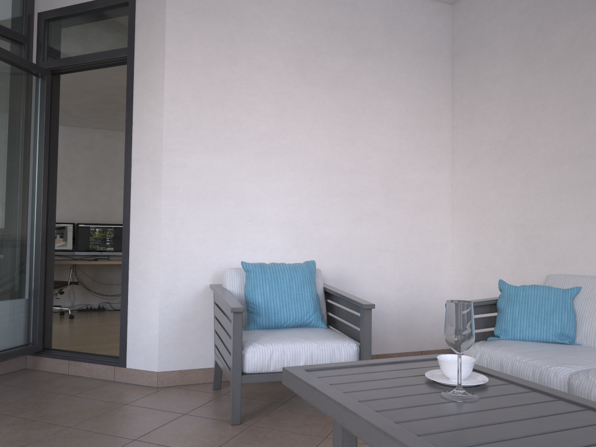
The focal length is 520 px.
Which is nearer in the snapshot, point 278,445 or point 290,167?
point 278,445

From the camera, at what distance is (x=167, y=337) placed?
3296 mm

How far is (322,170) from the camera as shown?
3.75 meters

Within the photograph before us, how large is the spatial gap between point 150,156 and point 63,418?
162cm

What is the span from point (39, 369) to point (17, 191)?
49.6 inches

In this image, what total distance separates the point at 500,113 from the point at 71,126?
615cm

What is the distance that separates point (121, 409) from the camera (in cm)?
283

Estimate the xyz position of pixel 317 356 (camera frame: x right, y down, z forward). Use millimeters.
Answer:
(104, 710, 2756)

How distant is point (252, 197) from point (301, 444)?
170 cm

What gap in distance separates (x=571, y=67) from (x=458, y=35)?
1198mm

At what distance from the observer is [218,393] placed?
125 inches

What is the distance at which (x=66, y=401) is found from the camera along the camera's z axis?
2.97m

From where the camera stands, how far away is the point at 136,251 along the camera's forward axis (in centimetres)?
337

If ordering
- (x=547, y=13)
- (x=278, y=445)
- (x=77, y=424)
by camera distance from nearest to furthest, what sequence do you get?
(x=278, y=445) < (x=77, y=424) < (x=547, y=13)

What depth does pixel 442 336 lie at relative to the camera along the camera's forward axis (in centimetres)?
410

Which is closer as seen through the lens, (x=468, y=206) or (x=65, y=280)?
(x=468, y=206)

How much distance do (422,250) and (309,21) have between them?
1923 millimetres

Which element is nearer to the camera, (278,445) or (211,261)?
(278,445)

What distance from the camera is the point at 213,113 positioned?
3.46 metres

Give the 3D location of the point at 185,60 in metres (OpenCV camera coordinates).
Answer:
(-0.74, -1.07, 3.40)

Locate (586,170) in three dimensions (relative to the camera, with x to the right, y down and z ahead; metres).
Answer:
(1.71, -0.32, 3.06)

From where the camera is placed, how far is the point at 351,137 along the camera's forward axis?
385 centimetres

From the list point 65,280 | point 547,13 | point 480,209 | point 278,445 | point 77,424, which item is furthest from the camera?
point 65,280
